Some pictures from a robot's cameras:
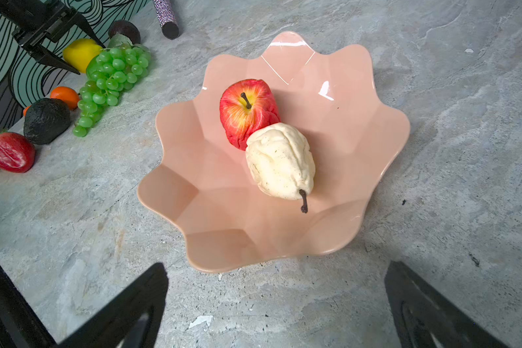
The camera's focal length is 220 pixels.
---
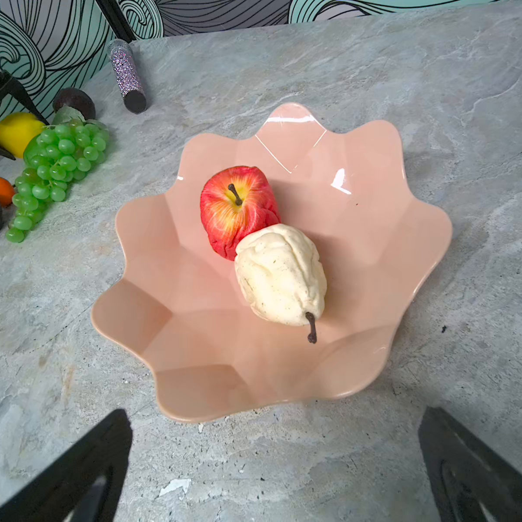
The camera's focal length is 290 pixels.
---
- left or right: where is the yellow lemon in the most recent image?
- left
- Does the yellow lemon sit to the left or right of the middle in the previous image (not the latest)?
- left
